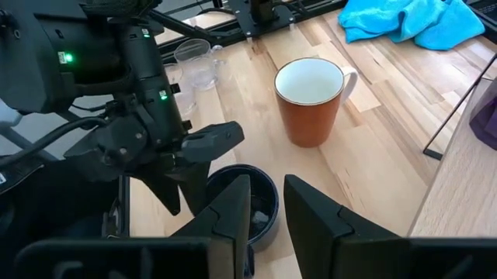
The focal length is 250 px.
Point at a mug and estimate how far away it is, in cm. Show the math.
Location: (313, 88)
Opposite edges: (275, 80), (336, 113)
Span in pixels = sqrt((336 - 275)^2 + (113 - 80)^2) = 69 px
Real span: about 9.7 cm
Depth = focal length * real span / span in pixels = 250 * 9.7 / 69 = 35.1 cm
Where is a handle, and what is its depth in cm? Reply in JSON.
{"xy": [349, 70], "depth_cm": 36.5}
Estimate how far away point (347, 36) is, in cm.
54.9
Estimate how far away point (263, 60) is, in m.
0.566
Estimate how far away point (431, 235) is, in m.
0.193
